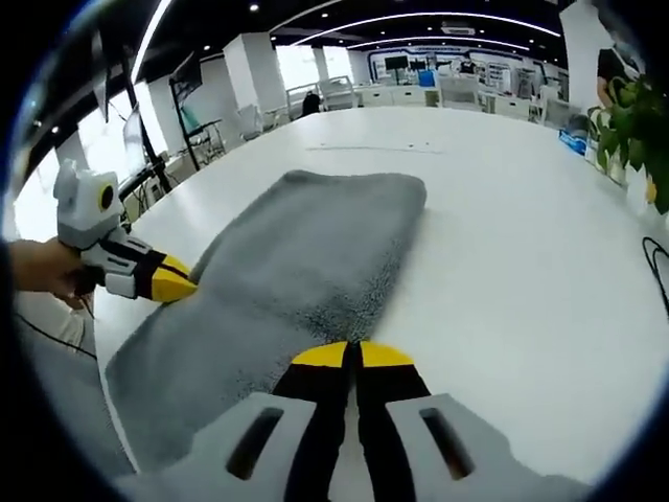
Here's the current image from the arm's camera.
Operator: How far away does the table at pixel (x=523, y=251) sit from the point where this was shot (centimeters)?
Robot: 15.1 centimeters.
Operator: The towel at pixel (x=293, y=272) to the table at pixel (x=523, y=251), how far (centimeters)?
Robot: 19.7 centimeters.
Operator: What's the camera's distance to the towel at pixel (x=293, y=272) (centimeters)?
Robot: 15.5 centimeters.
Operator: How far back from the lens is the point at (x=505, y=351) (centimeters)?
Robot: 9.9 centimeters.
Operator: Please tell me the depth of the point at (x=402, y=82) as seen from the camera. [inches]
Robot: 179.6 inches.
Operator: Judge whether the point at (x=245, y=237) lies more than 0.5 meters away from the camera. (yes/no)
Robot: No.
